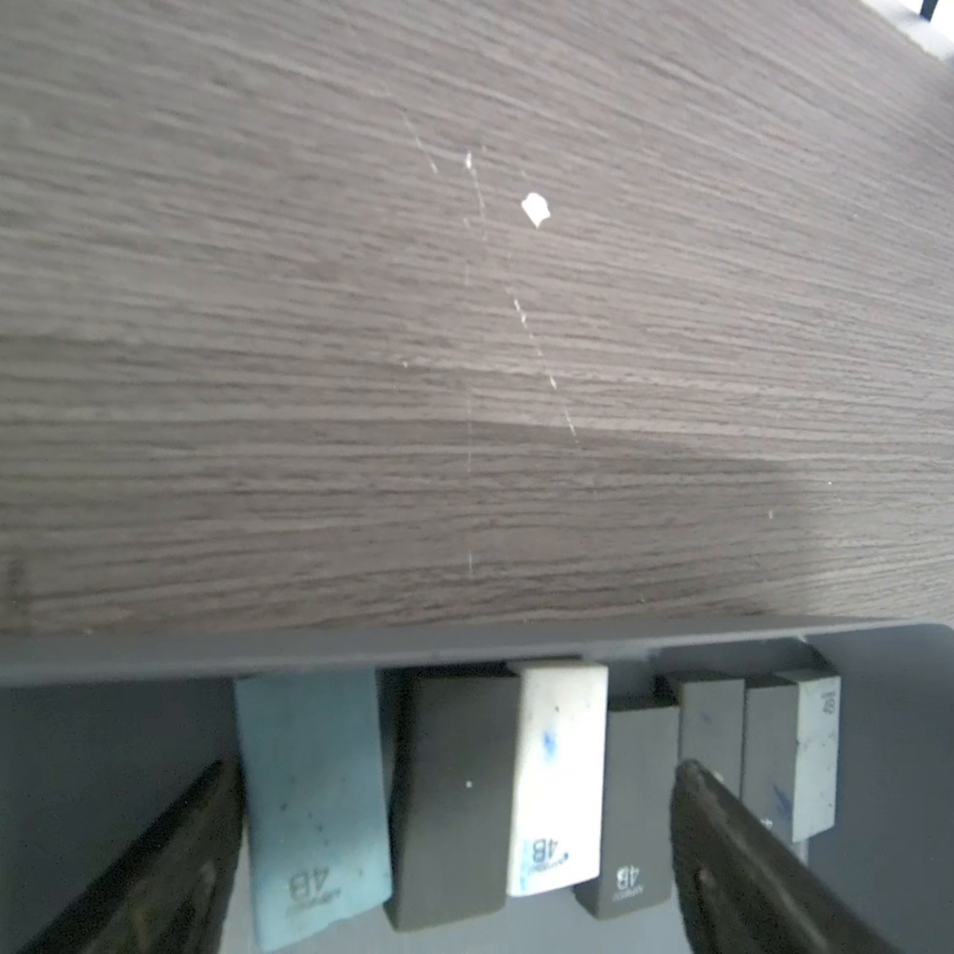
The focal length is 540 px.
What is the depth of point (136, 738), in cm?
9.2
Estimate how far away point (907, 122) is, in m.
0.209
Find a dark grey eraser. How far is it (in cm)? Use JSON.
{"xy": [453, 793], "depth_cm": 10.9}
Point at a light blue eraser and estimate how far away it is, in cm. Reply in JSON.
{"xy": [310, 717], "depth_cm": 9.8}
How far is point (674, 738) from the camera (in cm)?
13.5
